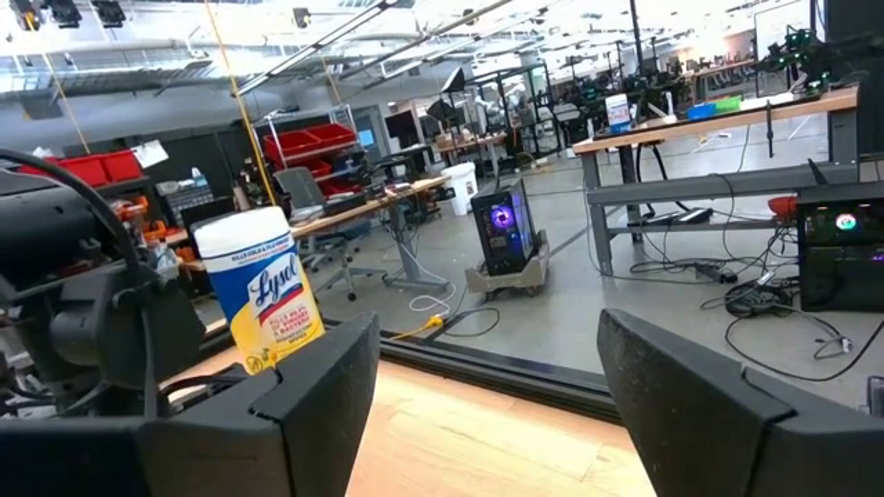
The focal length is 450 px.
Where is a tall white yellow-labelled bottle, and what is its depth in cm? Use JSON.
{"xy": [246, 246], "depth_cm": 50.3}
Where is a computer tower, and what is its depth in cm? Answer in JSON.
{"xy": [504, 222], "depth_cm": 252.3}
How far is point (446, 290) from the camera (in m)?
2.98
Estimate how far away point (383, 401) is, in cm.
46.6
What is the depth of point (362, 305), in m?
3.15
